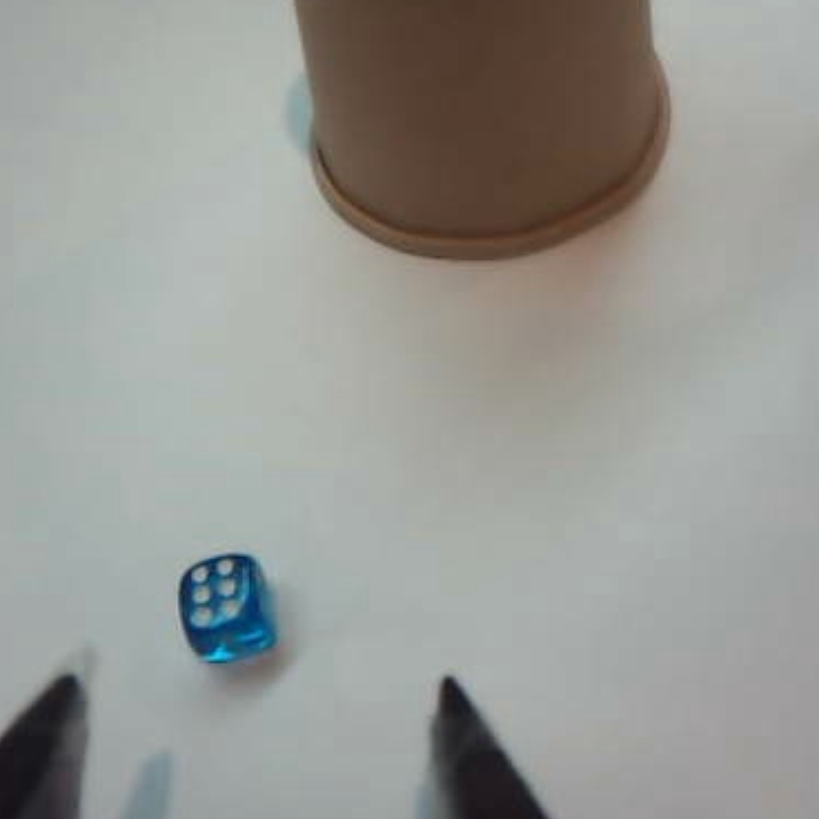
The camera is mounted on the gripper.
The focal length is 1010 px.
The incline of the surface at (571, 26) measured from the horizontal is 85 degrees.
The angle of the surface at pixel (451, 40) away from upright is 4 degrees.
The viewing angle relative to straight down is 32 degrees.
